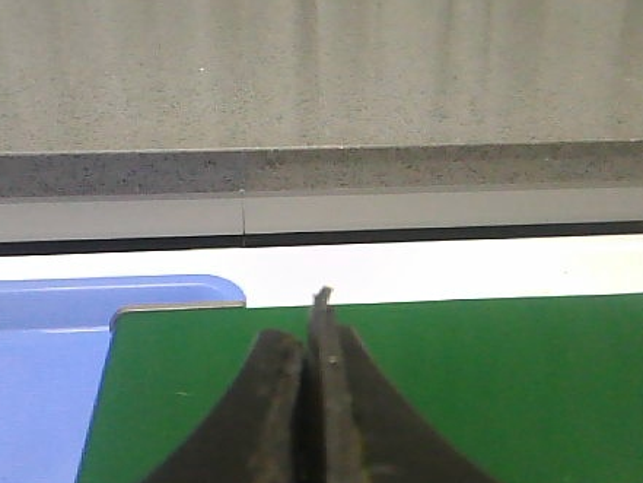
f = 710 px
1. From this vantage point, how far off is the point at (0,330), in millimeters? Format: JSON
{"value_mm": 512}
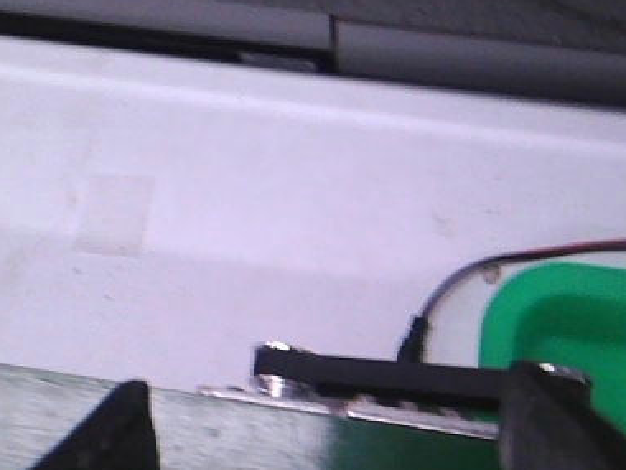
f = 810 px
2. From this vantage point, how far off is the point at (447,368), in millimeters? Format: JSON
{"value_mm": 278}
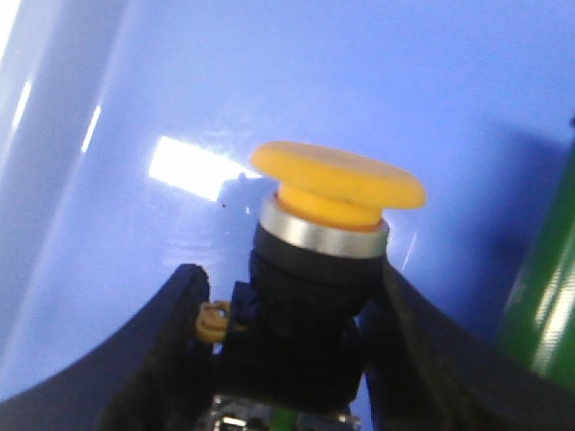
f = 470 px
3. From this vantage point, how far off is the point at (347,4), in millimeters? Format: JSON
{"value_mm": 196}
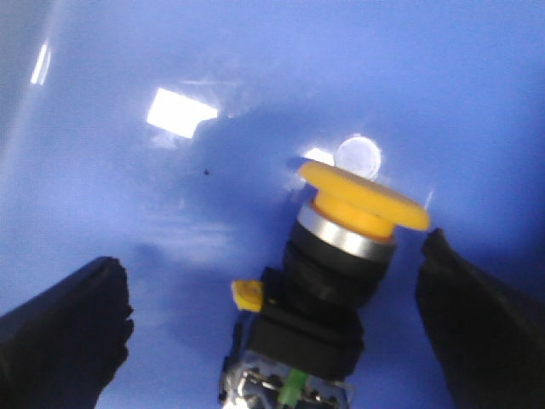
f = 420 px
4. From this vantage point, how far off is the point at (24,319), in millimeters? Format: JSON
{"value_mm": 69}
